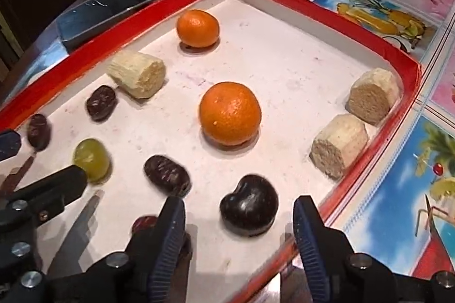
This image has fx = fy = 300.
Sweeping across the image from its left edge, which of the green grape at pixel (92, 157) or the dark plum would the gripper draw level with first?
the green grape

If this photo were printed on thin paper and viewed from the back against a light, which side would the green grape at pixel (92, 157) be on, right or left?
right

If the camera pans left, does the red-rimmed white tray at pixel (318, 9) leave the frame later or earlier than whatever is at the centre right now?
earlier

Treating the picture as a map oriented with south at the top, which is further south: the large orange at pixel (230, 113) or the dark plum?
the large orange

